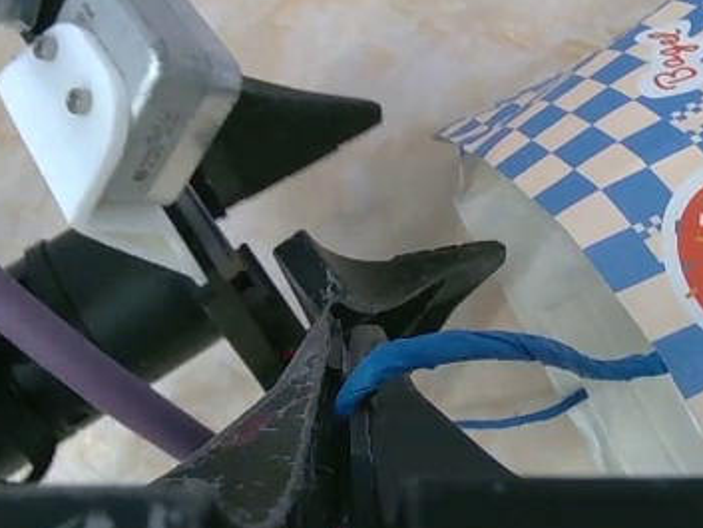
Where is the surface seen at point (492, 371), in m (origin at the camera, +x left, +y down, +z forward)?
(-0.065, 0.049, 0.358)

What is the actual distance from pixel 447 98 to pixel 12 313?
27.8 cm

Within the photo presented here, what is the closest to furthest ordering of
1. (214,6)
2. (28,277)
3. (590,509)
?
1. (590,509)
2. (28,277)
3. (214,6)

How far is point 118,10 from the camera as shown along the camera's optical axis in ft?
0.529

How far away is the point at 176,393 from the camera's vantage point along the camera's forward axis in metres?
0.388

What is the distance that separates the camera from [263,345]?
0.741ft

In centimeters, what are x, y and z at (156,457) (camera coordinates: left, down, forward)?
(9.5, 9.4, 38.5)

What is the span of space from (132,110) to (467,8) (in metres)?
0.271

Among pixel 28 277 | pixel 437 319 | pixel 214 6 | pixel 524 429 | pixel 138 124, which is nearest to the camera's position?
pixel 138 124

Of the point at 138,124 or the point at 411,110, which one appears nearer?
the point at 138,124

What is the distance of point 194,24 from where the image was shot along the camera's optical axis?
7.04 inches

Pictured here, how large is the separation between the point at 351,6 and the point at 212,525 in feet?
1.315

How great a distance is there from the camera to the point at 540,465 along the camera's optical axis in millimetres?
346

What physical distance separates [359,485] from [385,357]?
39mm

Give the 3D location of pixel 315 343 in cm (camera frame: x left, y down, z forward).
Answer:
(0.6, 1.3, 12.7)

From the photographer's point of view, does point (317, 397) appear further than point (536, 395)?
No

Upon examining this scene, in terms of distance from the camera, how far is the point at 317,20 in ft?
1.342

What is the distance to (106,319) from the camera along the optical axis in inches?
8.72

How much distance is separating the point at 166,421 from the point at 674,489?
140 mm

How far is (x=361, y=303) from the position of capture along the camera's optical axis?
206mm

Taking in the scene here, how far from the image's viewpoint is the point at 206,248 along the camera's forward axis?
0.206 metres

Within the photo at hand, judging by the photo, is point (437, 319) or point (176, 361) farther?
point (437, 319)

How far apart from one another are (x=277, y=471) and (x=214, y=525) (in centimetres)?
4.7
